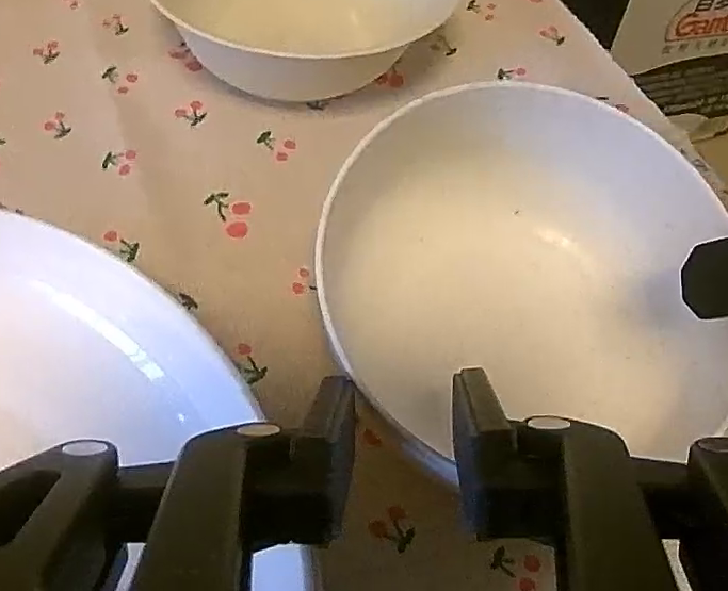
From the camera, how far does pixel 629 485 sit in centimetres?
8.7

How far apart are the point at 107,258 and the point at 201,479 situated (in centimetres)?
9.3

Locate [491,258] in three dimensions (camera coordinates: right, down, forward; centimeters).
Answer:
(3.4, -1.0, 21.0)

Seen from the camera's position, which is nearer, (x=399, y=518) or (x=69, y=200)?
(x=399, y=518)

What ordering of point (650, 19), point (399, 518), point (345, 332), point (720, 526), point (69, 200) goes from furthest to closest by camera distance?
point (650, 19) → point (69, 200) → point (399, 518) → point (345, 332) → point (720, 526)

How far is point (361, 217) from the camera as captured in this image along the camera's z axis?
193 mm

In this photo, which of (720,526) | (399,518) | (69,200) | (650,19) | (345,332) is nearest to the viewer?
(720,526)

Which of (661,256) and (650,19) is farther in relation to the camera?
(650,19)

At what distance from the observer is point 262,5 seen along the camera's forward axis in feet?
0.986

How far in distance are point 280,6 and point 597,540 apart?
0.273 meters

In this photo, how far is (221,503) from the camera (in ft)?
0.280

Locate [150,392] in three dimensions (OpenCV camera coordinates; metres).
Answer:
(-0.050, 0.023, 0.183)

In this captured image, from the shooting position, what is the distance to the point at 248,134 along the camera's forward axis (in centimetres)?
26.5

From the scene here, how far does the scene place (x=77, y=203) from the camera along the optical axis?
239mm

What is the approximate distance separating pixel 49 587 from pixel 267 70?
0.202 m

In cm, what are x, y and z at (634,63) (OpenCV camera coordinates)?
(22.4, -18.9, 61.0)

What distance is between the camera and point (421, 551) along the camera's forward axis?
0.192 m

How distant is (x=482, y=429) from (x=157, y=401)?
3.66 inches

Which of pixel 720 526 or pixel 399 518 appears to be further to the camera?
pixel 399 518

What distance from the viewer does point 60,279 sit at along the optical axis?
0.583 ft

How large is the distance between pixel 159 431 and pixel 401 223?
80mm

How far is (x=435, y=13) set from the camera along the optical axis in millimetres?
262

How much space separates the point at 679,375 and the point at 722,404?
0.018m
